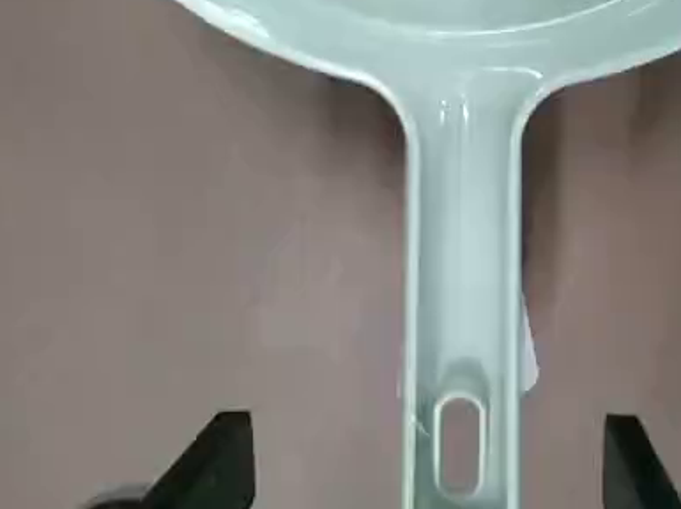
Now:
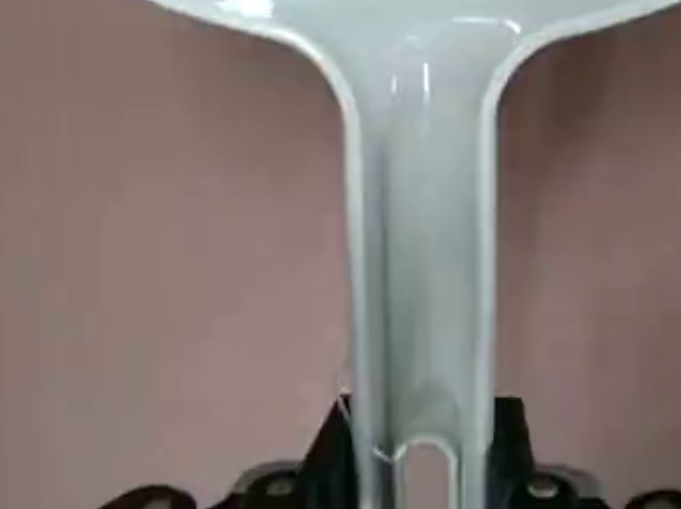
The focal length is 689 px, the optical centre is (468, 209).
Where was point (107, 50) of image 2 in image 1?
out of view
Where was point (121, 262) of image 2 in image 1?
out of view
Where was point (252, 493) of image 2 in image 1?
on the gripper
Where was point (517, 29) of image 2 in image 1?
moved
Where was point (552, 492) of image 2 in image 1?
on the gripper
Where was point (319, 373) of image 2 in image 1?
out of view
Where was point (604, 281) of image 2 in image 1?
out of view
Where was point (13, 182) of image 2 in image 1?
out of view
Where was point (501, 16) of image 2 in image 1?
moved
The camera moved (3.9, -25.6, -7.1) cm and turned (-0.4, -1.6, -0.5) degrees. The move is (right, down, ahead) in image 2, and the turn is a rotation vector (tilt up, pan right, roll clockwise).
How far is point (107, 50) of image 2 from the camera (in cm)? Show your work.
In image 1: out of view, so can't triangulate
Depth ≈ 23.4 cm
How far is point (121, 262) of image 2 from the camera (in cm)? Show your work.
In image 1: out of view, so can't triangulate
Depth ≈ 25.4 cm
